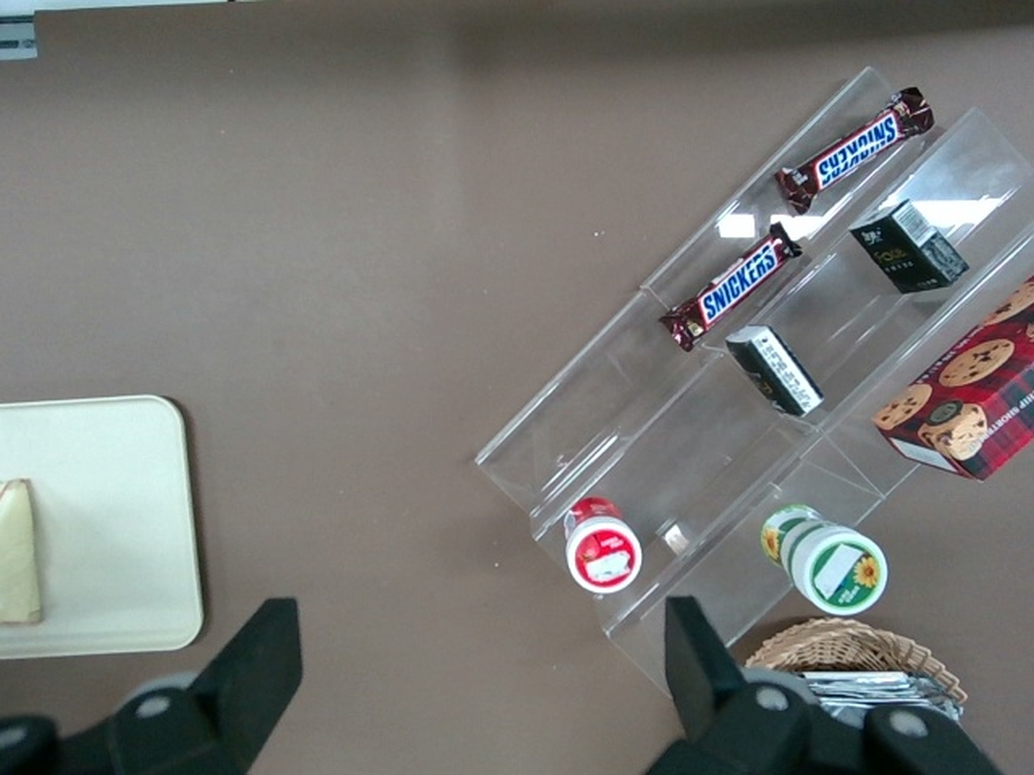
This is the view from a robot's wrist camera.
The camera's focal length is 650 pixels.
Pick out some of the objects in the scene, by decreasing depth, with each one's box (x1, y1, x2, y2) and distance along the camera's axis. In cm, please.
clear acrylic display rack: [477, 68, 1034, 688]; 62.2 cm
chocolate candy bar: [659, 223, 801, 352]; 53.3 cm
small black box: [850, 200, 968, 294]; 47.1 cm
chocolate candy bar: [725, 326, 824, 417]; 45.3 cm
white cup red lid: [565, 517, 641, 594]; 41.4 cm
white cup green label: [809, 542, 884, 609]; 38.0 cm

